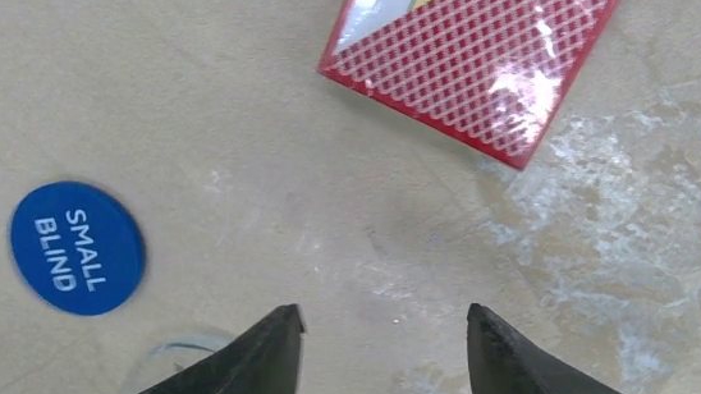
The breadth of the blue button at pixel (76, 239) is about 0.048 m.
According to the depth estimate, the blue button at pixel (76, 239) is 0.195 m from the camera.
